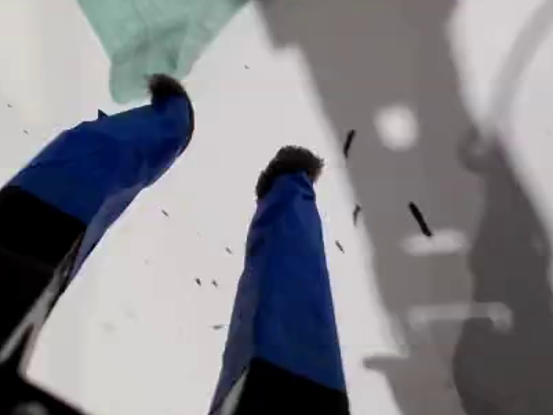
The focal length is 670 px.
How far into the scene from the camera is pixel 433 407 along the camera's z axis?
309mm

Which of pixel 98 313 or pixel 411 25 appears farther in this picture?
pixel 98 313

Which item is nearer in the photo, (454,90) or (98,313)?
(454,90)

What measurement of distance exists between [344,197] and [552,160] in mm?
79

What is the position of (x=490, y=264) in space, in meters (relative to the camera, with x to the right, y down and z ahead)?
(0.083, 0.022, 0.267)

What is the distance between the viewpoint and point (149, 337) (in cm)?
35.5

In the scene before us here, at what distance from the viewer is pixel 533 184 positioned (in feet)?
0.812

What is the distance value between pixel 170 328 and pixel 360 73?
170 millimetres

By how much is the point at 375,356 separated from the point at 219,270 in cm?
8.2

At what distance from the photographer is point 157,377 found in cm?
36.6

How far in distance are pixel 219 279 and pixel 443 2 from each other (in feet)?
0.521

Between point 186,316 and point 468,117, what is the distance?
171mm

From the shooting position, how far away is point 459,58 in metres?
0.239

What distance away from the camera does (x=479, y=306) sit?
276mm

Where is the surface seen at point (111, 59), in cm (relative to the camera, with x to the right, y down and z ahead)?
(-7.1, -6.4, 29.1)

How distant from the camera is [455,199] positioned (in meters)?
0.261

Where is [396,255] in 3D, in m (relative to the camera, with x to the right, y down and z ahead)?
(0.049, 0.020, 0.280)

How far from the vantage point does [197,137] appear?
0.290m

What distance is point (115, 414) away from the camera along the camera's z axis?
395 mm

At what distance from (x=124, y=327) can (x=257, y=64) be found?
16.8cm
